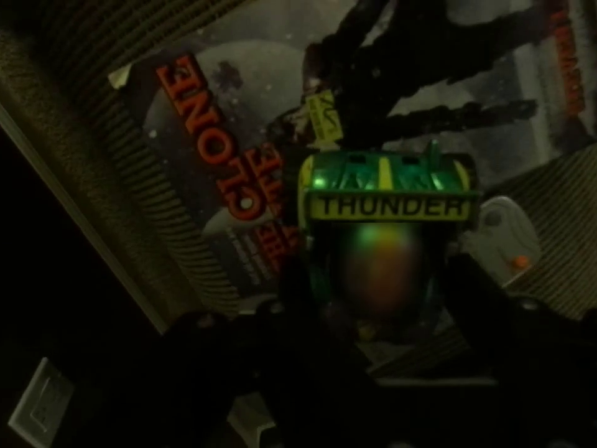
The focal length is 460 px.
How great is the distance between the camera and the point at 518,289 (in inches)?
9.84

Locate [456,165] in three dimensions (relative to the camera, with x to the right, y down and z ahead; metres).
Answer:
(0.048, -0.018, 0.139)

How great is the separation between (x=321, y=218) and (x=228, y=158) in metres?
0.058

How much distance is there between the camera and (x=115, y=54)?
201 millimetres

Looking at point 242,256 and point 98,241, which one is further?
point 98,241

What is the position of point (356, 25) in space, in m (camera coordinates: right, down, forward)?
(0.021, -0.071, 0.163)

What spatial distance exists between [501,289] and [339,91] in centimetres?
8.9

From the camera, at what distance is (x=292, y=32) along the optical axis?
0.161m

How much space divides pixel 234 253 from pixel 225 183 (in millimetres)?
31

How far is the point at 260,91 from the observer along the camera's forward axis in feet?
0.549

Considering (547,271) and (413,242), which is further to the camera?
(547,271)

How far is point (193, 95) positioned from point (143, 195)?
4.31 inches

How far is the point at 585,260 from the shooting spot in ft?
0.878

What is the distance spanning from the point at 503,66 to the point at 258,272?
0.127m

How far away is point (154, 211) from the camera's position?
0.264 m

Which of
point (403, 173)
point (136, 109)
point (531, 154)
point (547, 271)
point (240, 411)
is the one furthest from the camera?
point (240, 411)

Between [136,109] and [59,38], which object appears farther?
[59,38]

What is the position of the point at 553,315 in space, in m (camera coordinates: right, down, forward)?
(0.068, 0.025, 0.123)

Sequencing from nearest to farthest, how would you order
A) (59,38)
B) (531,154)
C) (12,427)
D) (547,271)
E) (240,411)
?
1. (531,154)
2. (59,38)
3. (547,271)
4. (12,427)
5. (240,411)

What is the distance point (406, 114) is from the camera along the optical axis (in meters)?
0.177

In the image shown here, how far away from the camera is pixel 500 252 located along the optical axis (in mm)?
211

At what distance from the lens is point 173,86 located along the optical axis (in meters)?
0.163

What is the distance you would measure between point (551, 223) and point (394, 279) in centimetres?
14.6
